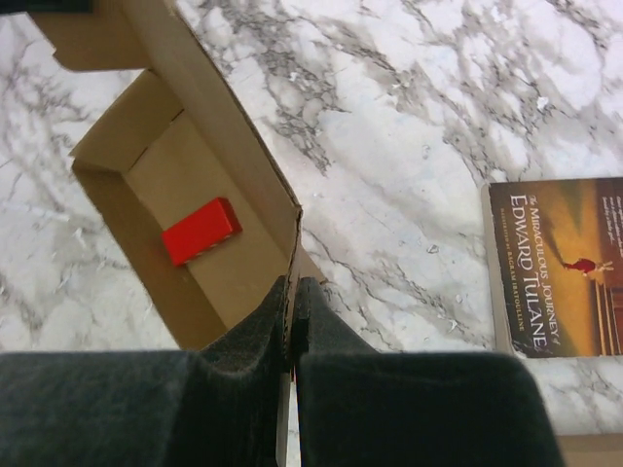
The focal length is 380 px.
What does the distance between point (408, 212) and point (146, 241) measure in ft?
0.67

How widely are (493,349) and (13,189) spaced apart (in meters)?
0.41

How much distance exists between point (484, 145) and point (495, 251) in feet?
0.29

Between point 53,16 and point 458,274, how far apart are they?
0.976 feet

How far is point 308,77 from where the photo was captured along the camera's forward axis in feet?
1.06

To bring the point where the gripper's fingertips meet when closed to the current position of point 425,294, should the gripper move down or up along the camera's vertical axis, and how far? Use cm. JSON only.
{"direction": "down", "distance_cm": 2.7}

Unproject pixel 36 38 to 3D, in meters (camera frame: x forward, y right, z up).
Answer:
(0.346, -0.252, 0.180)

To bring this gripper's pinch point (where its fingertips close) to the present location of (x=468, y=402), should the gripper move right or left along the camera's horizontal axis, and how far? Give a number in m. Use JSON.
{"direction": "right", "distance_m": 0.020}

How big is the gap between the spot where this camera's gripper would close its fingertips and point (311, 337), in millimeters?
63

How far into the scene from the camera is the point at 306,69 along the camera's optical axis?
0.32 m

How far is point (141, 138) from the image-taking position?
302 millimetres

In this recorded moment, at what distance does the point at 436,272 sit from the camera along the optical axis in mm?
293

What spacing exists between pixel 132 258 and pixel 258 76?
18.1 centimetres

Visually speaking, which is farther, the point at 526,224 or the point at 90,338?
the point at 90,338

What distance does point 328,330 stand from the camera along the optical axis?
0.09m

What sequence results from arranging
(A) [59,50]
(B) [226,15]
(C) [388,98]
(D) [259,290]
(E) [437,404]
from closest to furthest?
1. (E) [437,404]
2. (A) [59,50]
3. (D) [259,290]
4. (C) [388,98]
5. (B) [226,15]

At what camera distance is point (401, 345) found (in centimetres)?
28.6

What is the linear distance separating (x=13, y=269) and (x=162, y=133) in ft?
0.55

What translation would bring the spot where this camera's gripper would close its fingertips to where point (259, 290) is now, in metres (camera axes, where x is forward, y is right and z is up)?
(0.141, -0.034, -0.023)

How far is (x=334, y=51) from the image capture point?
325mm

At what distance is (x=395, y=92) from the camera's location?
31.6 cm

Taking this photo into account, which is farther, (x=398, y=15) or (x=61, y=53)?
(x=398, y=15)

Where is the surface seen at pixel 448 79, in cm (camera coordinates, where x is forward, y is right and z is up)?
(31.5, 11.2, 12.9)

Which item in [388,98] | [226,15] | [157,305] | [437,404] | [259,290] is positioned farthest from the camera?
[226,15]

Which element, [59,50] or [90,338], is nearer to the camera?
[59,50]

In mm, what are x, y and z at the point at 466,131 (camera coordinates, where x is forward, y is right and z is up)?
(308, 124, 83)

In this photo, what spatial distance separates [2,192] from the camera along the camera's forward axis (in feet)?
1.07
